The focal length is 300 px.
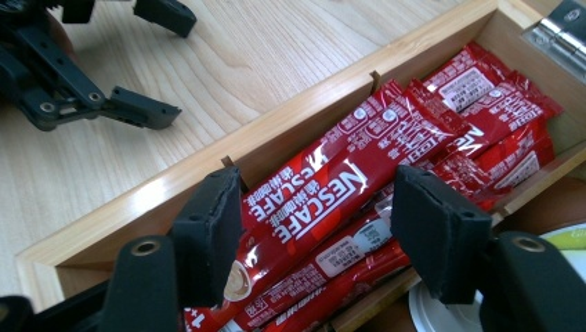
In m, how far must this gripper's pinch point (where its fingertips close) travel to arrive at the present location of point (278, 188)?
0.02

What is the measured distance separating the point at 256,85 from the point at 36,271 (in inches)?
6.28

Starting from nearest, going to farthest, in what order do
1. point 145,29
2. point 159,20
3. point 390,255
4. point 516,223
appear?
point 390,255
point 516,223
point 159,20
point 145,29

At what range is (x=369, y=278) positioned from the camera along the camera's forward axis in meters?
0.11

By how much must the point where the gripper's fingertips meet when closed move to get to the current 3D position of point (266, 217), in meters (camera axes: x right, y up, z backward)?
(-0.019, -0.012, -0.006)

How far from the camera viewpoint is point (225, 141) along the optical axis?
0.11 m

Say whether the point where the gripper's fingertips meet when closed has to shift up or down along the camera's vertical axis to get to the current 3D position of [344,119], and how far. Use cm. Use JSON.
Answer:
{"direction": "up", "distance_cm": 2.7}

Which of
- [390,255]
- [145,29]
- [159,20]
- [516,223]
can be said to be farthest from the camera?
[145,29]

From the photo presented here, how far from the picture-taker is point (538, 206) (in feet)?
0.41

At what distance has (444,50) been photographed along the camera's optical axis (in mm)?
138

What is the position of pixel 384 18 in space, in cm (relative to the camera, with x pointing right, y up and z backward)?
(7.2, 11.5, -23.1)

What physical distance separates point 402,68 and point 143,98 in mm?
144

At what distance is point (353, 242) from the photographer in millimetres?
108

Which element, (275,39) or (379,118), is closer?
(379,118)

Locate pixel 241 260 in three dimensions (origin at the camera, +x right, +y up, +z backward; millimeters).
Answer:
(-20, -37, -117)

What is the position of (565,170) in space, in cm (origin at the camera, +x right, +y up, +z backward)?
(9.8, -0.1, -10.7)

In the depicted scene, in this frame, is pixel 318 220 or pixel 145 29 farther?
pixel 145 29

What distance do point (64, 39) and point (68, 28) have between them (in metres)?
0.07

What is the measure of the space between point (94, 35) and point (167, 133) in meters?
0.12

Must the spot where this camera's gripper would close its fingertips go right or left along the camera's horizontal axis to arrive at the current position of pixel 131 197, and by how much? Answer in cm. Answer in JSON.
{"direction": "left", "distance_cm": 6.7}

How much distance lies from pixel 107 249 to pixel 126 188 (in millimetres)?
89

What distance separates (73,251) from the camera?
0.10m

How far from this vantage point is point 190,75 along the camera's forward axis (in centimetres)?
22.3

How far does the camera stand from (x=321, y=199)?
0.11 metres

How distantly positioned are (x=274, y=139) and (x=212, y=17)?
0.592 feet

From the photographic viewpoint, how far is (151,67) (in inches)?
9.00
